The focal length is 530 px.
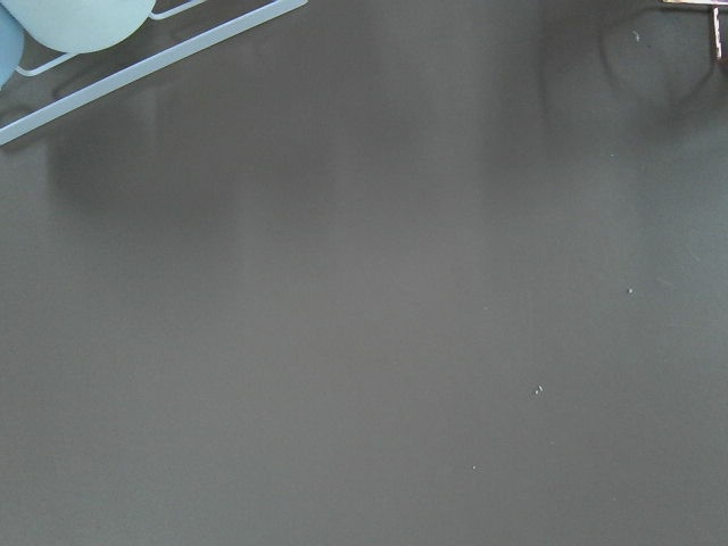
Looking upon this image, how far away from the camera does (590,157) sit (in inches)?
13.97

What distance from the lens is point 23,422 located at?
0.323 metres

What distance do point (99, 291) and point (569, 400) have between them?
306 millimetres

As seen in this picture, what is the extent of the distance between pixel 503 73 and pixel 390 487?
28.1 cm

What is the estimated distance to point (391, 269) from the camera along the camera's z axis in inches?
13.48

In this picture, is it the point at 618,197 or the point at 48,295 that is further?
the point at 618,197

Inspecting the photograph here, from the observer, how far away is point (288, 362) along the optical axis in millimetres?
334

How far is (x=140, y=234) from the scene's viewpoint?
0.337 m

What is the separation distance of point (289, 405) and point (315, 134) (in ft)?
0.576

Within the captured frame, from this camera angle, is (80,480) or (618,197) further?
(618,197)

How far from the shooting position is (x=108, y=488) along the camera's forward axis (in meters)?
0.322

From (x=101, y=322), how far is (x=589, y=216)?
322 millimetres

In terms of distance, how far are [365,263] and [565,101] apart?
175 mm

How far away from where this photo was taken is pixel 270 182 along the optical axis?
1.128ft

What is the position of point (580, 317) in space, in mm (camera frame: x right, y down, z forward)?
(141, 27, 344)

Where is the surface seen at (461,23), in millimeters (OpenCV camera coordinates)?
(66, -172, 359)

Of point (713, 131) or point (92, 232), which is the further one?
point (713, 131)

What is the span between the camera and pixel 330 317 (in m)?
0.338

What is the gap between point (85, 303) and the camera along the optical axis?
331mm

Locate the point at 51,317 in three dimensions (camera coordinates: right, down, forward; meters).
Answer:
(-0.195, 0.026, 0.329)

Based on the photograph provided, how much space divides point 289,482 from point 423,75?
27.8 centimetres
